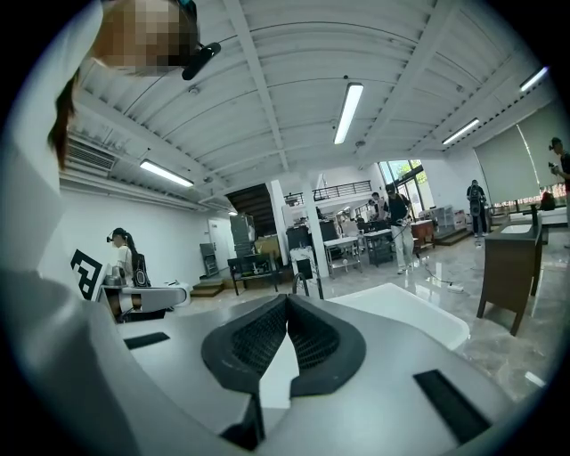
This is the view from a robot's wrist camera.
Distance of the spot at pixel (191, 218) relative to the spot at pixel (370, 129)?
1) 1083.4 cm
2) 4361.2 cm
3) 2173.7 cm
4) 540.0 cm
4) 540.0 cm
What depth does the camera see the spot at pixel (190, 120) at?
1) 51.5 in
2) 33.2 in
1) 51.5 in
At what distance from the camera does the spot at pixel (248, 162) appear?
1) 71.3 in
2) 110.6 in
2) 110.6 in
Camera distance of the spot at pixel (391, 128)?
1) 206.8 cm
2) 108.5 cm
1) 206.8 cm
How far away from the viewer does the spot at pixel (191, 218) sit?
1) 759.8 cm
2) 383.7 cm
2) 383.7 cm
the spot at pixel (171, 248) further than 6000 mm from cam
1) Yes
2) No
2) No
